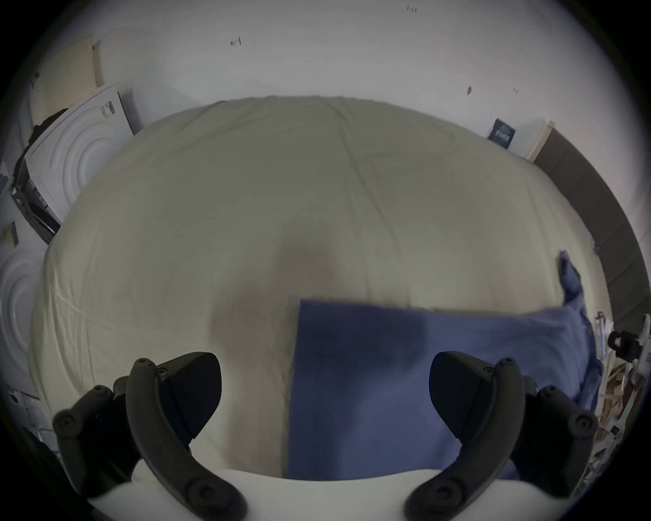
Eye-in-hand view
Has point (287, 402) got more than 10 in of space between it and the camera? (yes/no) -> no
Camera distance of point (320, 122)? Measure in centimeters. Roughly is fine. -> 34
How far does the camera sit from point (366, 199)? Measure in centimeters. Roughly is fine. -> 21
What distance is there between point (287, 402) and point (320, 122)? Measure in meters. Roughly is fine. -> 0.45
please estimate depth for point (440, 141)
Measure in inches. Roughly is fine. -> 14
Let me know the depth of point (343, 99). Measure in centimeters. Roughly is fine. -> 50
